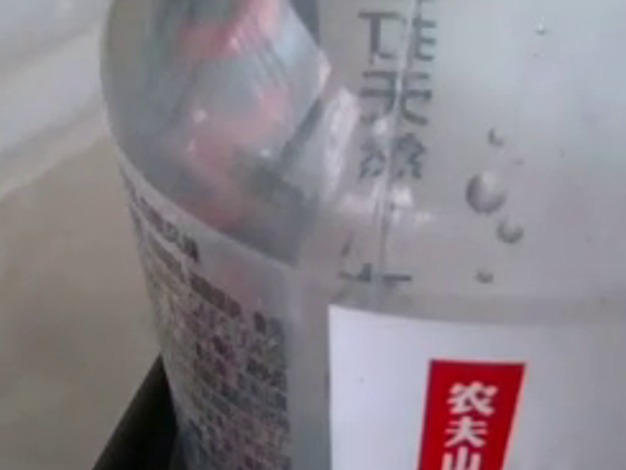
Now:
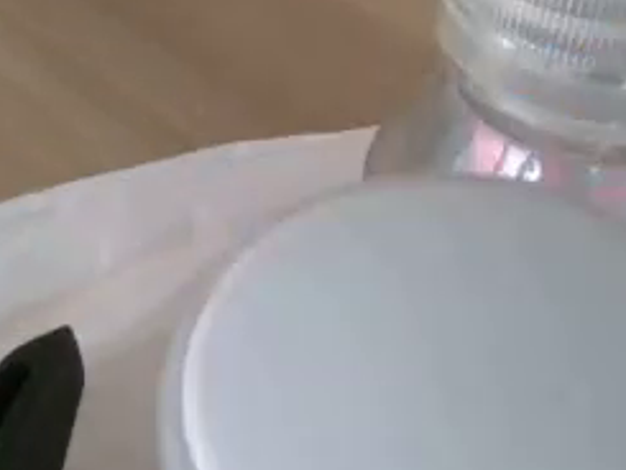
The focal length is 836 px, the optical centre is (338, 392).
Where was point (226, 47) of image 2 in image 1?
out of view
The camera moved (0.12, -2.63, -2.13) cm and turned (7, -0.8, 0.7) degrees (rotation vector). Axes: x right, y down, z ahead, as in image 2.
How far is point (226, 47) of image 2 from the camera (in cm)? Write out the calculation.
Same point in image 1: out of view, so can't triangulate
Estimated depth ~ 39.9 cm
